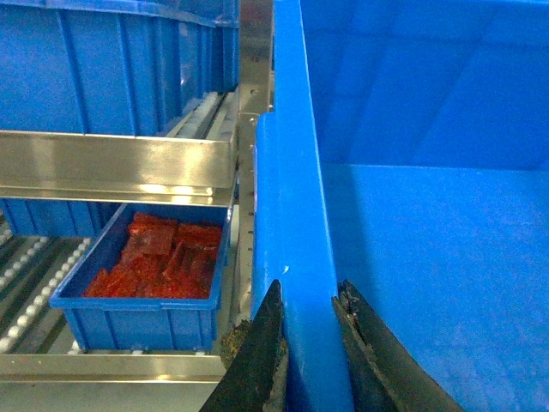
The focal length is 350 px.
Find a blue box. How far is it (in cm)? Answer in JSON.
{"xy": [138, 324], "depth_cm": 76.8}
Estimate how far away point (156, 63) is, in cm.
42.4
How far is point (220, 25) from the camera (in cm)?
81.3
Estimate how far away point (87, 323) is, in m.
0.79
